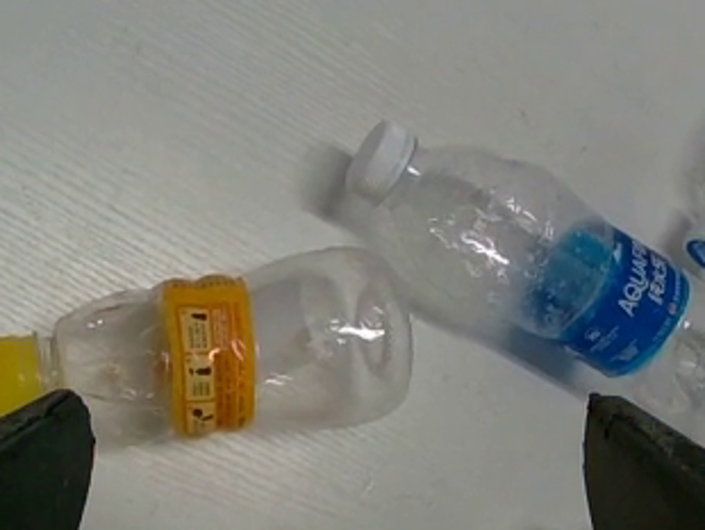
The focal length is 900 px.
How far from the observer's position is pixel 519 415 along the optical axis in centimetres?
40.0

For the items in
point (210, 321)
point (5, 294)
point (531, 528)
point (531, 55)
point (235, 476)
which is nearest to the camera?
point (210, 321)

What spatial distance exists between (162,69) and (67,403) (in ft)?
0.80

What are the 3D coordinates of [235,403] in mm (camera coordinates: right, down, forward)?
(-39, 47, 298)

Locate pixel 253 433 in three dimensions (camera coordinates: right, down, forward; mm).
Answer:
(-39, 67, 352)

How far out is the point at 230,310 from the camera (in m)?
0.30

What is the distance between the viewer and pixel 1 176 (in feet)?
1.09

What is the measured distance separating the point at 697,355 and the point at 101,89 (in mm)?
268

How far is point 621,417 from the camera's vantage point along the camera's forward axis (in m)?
0.13

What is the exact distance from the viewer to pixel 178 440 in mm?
340

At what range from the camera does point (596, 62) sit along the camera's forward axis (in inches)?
17.69

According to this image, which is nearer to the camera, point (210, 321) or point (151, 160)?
point (210, 321)

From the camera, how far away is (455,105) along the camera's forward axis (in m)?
0.41

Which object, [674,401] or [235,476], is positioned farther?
[674,401]

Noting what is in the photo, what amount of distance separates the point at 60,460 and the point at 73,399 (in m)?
0.01

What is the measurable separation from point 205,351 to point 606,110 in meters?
0.26

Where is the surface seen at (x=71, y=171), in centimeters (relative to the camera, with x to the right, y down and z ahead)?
(-10.6, -3.5, 34.1)

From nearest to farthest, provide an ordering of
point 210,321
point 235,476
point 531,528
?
point 210,321 < point 235,476 < point 531,528

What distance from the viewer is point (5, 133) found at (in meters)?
0.33

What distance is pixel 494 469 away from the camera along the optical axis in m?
0.39

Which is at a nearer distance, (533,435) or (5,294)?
(5,294)

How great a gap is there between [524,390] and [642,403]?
0.179 ft

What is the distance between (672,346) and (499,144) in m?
0.12
